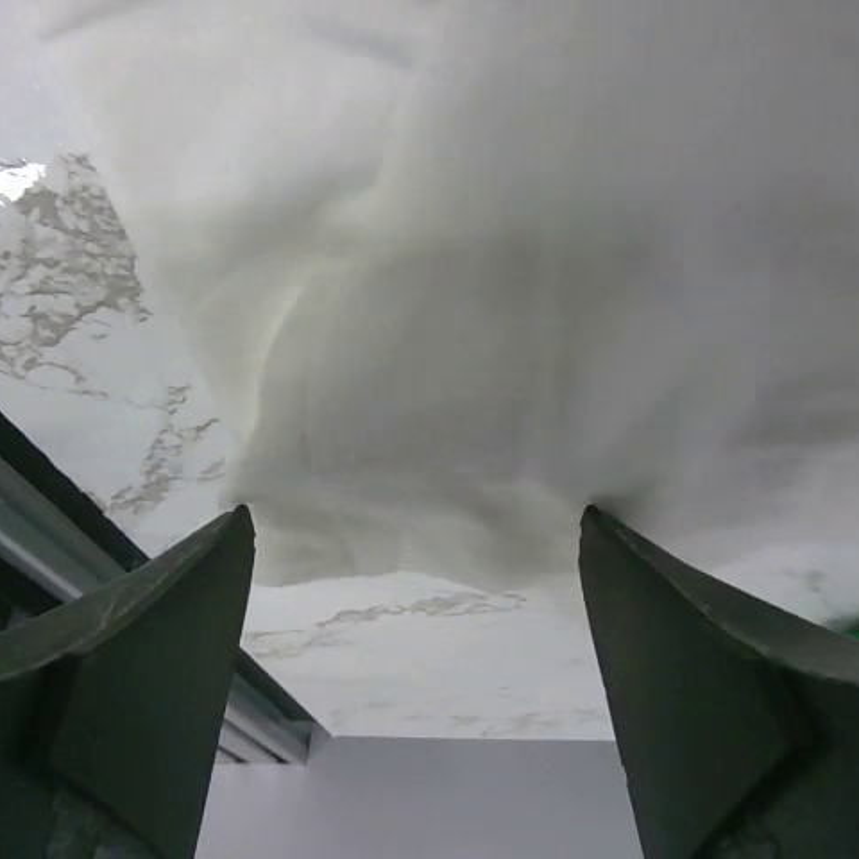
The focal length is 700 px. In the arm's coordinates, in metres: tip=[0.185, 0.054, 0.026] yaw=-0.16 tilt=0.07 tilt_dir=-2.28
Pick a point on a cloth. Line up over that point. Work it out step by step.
Cloth: at (503, 263)
Where the gripper would land: (414, 492)
Error right in the picture ≈ 0.015 m
Error up in the picture ≈ 0.059 m
Picture right, in the arm's axes = (cos(yaw), sin(yaw)) = (cos(-0.16), sin(-0.16)) = (0.987, -0.159)
Picture up, in the arm's axes = (-sin(yaw), cos(yaw)) = (0.159, 0.987)
Move = error right × picture right + error up × picture up = 0.015 × (0.987, -0.159) + 0.059 × (0.159, 0.987) = (0.024, 0.056) m
Goal = tip + move = (0.185, 0.054) + (0.024, 0.056) = (0.209, 0.110) m
Length of the move = √(0.024² + 0.056²) = 0.061 m
Lined up to begin with (within 0.02 m)? 0.061 ≥ 0.02, so no
